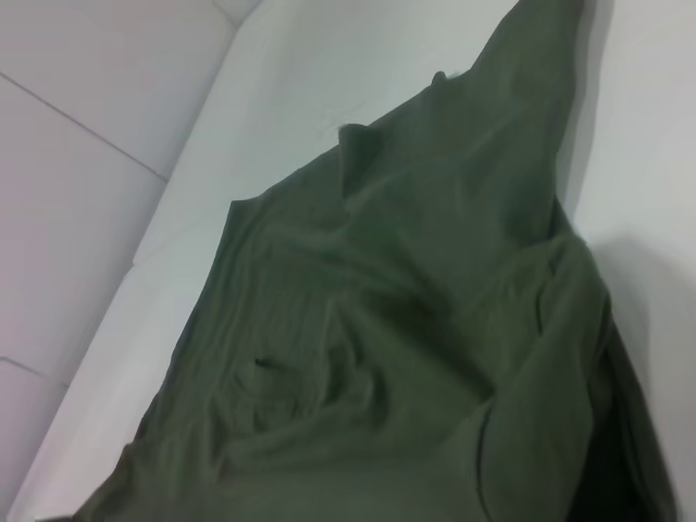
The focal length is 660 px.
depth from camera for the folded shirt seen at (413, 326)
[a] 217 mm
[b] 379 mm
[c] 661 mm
[b] 379 mm
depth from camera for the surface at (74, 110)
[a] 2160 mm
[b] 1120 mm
[b] 1120 mm
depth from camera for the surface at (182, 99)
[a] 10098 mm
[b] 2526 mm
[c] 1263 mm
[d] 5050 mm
[c] 1263 mm
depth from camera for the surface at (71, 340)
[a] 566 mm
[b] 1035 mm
[b] 1035 mm
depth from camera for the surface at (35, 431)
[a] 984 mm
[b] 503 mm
[a] 984 mm
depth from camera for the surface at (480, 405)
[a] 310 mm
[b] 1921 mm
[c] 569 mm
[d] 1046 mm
[a] 310 mm
